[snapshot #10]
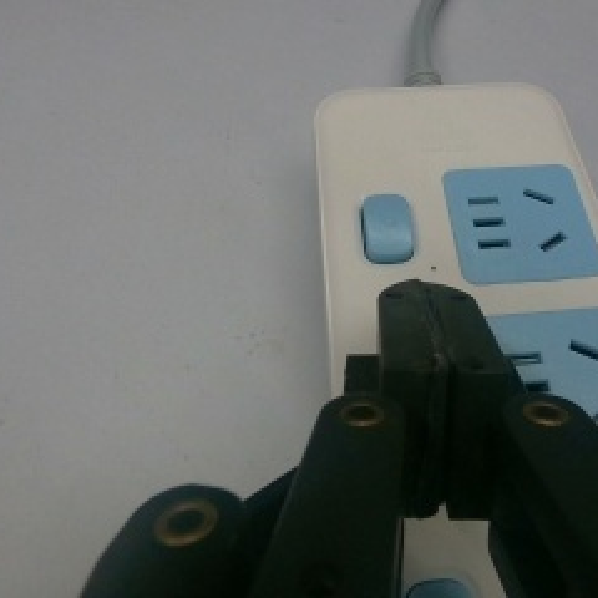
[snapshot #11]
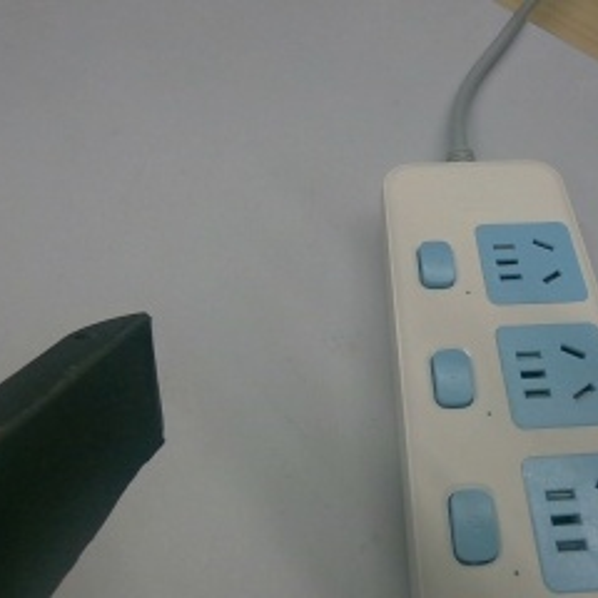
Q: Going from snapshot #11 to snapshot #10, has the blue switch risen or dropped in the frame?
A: Risen
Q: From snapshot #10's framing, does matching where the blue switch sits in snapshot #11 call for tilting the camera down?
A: No
